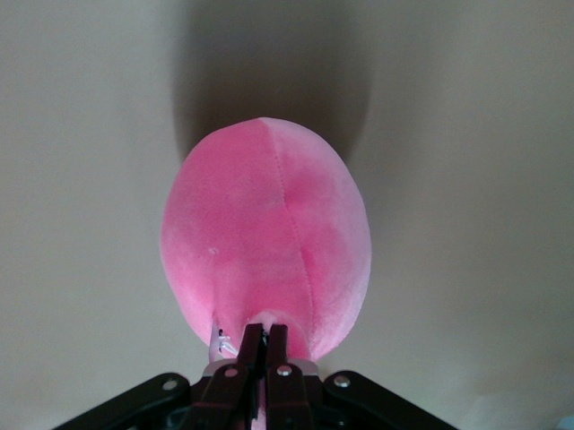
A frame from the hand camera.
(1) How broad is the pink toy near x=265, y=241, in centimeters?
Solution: To fit around the pink toy near x=265, y=241, the fingers should spread 11.6 cm.
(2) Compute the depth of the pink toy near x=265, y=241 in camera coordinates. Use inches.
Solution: In camera coordinates, the pink toy near x=265, y=241 has a depth of 6.5 in.
